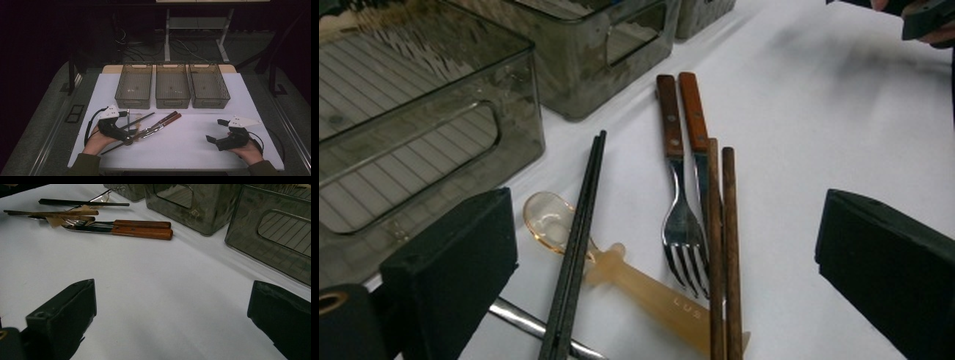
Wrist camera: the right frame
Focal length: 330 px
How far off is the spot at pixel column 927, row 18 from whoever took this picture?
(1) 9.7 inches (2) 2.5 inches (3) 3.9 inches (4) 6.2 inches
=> 1
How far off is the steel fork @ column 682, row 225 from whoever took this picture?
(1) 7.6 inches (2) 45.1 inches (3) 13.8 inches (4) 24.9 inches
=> 1
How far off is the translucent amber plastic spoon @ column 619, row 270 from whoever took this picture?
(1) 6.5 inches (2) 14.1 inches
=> 1
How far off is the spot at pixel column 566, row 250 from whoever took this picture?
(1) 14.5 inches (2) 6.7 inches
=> 2
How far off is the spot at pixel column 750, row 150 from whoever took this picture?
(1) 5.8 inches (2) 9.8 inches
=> 2
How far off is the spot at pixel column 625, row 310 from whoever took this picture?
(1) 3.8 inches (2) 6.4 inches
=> 2
